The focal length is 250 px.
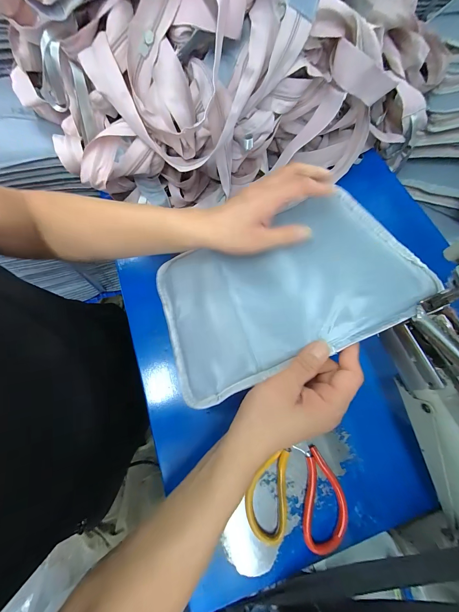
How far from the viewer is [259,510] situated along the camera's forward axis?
315 mm

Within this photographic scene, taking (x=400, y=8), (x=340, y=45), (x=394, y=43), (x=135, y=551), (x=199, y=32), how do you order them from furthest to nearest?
(x=394, y=43) > (x=400, y=8) > (x=340, y=45) > (x=199, y=32) > (x=135, y=551)

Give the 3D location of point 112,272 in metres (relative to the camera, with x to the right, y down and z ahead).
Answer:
(-0.371, -0.108, 0.809)

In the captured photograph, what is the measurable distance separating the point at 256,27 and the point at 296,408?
0.414m

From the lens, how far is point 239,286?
0.314 meters

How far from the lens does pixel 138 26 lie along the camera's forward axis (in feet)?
0.945

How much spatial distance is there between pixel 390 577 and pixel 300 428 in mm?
173

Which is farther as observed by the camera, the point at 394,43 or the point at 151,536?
the point at 394,43

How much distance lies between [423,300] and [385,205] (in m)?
0.391

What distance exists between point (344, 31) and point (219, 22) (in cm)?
18.1

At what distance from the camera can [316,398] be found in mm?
230

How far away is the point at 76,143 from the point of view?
0.374 metres

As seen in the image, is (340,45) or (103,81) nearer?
(103,81)

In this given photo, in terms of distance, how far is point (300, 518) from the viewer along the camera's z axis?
309mm

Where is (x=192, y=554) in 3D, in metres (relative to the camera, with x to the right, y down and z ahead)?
(-0.030, 0.205, 0.210)

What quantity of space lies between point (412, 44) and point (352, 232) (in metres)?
0.389

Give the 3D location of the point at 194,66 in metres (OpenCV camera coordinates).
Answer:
(-0.042, -0.287, 0.305)

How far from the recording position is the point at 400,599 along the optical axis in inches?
9.78

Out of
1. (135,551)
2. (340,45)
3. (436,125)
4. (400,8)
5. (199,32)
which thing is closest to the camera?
(135,551)

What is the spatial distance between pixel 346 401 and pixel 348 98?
19.78 inches

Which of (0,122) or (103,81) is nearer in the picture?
(103,81)

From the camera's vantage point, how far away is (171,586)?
0.204m

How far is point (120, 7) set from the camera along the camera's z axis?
0.280 metres
